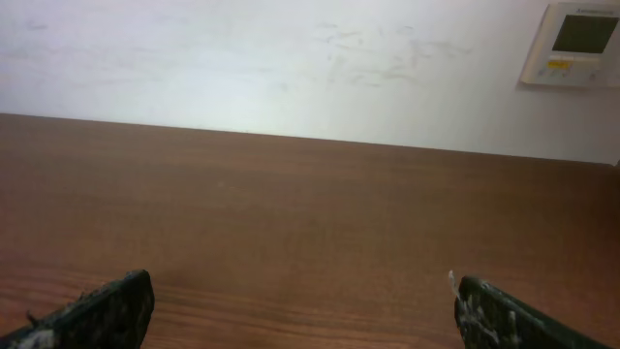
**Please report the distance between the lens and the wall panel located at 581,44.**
That's 0.507 m.

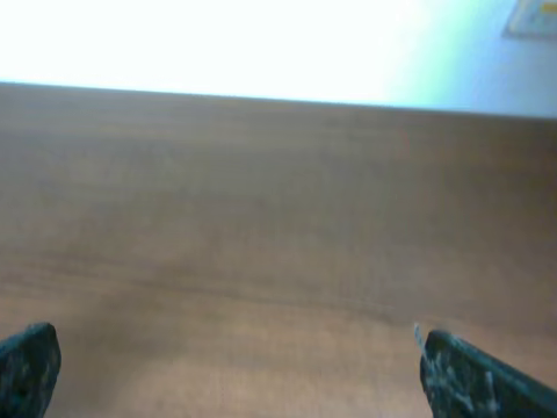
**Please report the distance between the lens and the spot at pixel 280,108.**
That's 0.654 m.

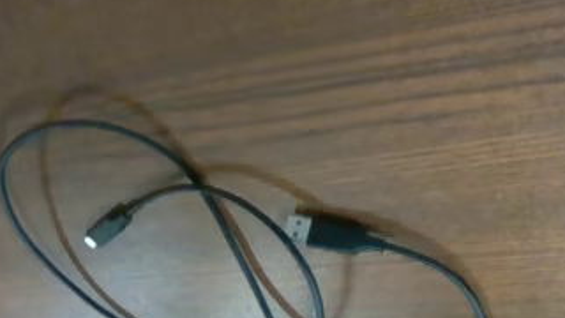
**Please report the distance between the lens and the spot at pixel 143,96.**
That's 0.297 m.

